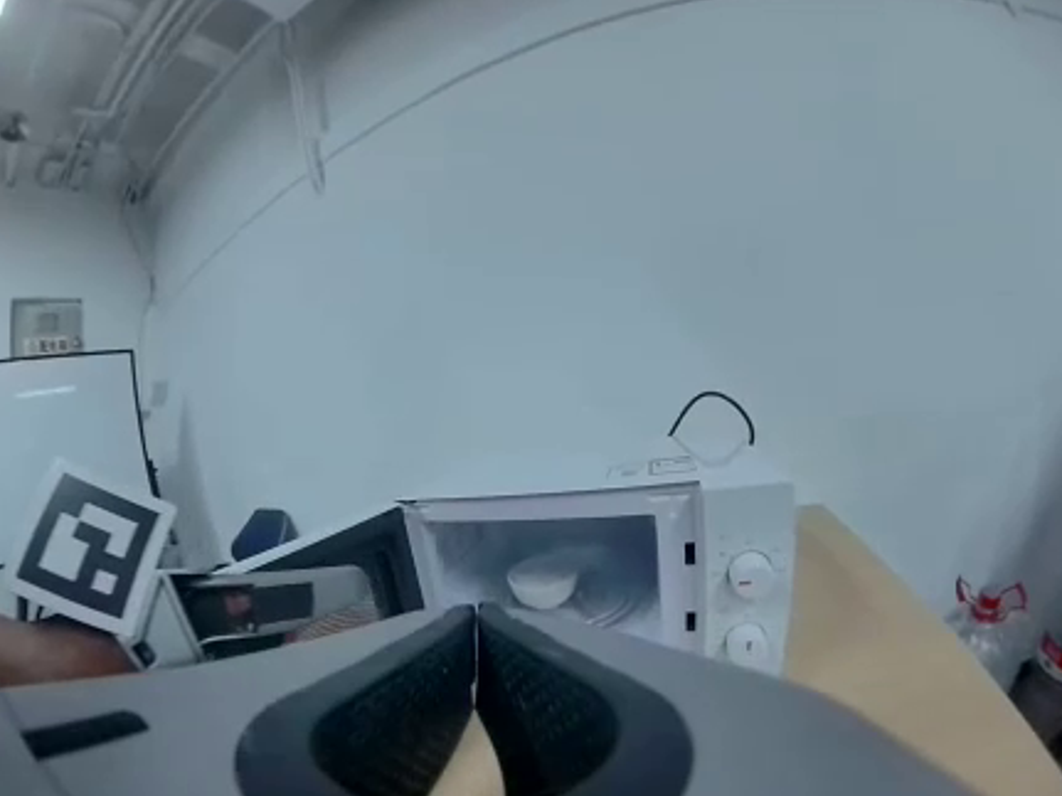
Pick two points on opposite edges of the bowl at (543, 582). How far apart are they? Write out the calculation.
Physical size ≈ 9.1 cm
Opposite edges: (509, 585), (578, 578)
Size in the image = sqrt((578 - 509)^2 + (585 - 578)^2) = 69 px
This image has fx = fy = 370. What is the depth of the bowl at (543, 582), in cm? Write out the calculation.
Depth = focal length * physical size / size in the image = 370 * 9.1 / 69 = 48.8 cm
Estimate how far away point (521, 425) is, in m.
0.941
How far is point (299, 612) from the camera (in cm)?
17.1
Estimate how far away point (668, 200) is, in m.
0.730
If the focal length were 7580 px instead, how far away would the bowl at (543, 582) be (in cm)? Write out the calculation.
Depth = focal length * physical size / size in the image = 7580 * 9.1 / 69 = 999.7 cm
